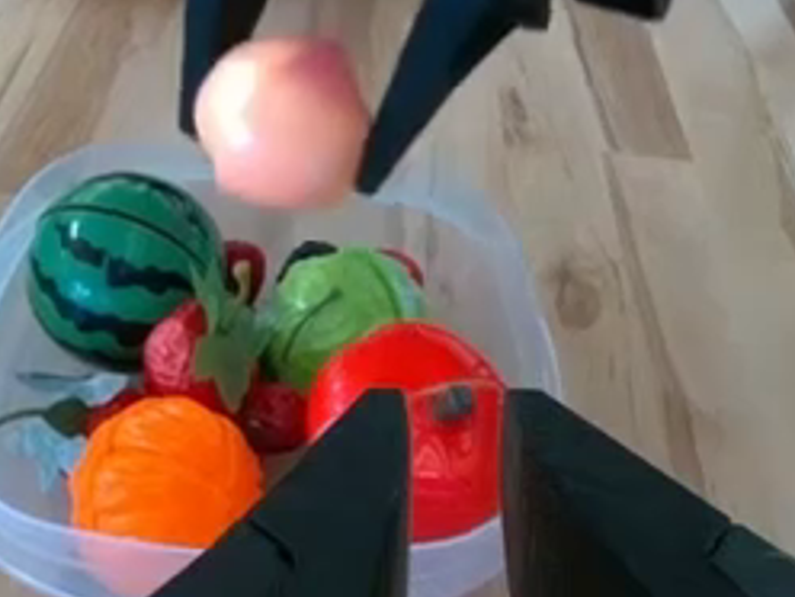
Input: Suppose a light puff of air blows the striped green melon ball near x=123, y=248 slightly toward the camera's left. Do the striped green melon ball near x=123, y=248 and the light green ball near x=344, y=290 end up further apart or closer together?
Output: further apart
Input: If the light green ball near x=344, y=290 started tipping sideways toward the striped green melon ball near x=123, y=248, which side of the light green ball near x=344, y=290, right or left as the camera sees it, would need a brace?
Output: left
